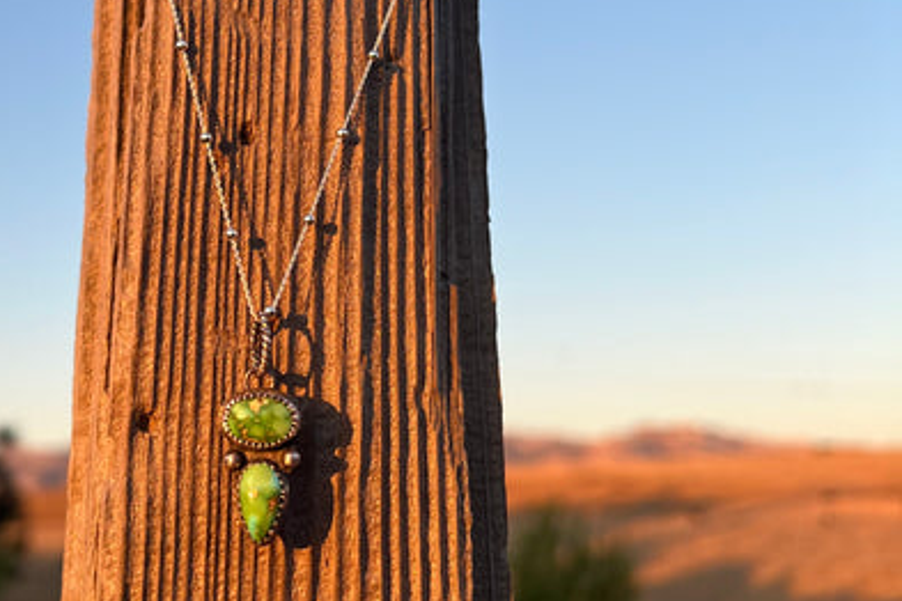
How far apart are the turquoise pendant located at (x=267, y=469) and the beaded chain located at (x=189, y=74) in real space, point to point, in cm? Tell me briefly. Just about 8.4 cm.
Can you tell how far the turquoise pendant is from the camera, in cm? Tell me briefly. Depth: 39.0 cm.
What's the z-distance of the necklace from the camera, in cm? Tell me briefly. 39.6 cm or so.
